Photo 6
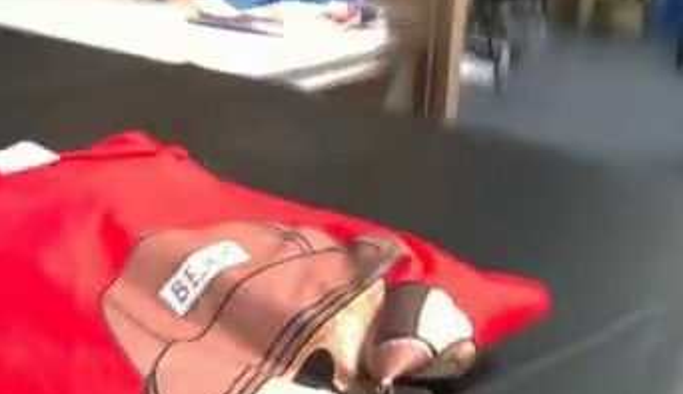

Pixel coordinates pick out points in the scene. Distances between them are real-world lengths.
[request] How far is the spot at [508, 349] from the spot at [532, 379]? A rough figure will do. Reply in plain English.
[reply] The segment joining the spot at [508, 349] and the spot at [532, 379] has a length of 2cm.
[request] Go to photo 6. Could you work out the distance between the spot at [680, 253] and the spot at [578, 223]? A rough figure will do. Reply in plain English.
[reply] The segment joining the spot at [680, 253] and the spot at [578, 223] has a length of 5cm.
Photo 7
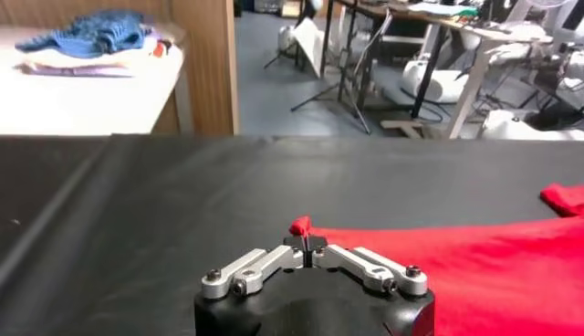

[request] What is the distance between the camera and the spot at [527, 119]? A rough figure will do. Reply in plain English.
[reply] The estimated depth of the spot at [527, 119] from the camera is 187cm.
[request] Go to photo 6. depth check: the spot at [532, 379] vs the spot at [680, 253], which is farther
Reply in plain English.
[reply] Measured from the camera, the farther of the spot at [532, 379] and the spot at [680, 253] is the spot at [680, 253].
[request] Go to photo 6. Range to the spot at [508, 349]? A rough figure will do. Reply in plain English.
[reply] The range from the camera to the spot at [508, 349] is 26cm.
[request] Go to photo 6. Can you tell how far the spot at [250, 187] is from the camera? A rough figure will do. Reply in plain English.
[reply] The depth of the spot at [250, 187] is 46cm.
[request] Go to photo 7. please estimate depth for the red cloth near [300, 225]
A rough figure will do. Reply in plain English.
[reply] The estimated depth of the red cloth near [300, 225] from the camera is 30cm.
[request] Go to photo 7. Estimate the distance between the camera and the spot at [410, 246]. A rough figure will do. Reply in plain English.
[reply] Looking through the camera, the spot at [410, 246] is about 29cm away.
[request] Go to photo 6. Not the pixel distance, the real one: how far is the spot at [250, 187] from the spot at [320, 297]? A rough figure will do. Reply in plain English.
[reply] The straight-line distance between the spot at [250, 187] and the spot at [320, 297] is 22cm.
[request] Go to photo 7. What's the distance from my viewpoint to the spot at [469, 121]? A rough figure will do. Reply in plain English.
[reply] Along the camera's viewing axis, the spot at [469, 121] is 236cm out.
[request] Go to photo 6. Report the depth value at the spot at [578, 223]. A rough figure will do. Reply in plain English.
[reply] The camera is separated from the spot at [578, 223] by 33cm.
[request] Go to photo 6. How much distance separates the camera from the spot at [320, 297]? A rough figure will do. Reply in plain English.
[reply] The spot at [320, 297] appears at a camera distance of 24cm.
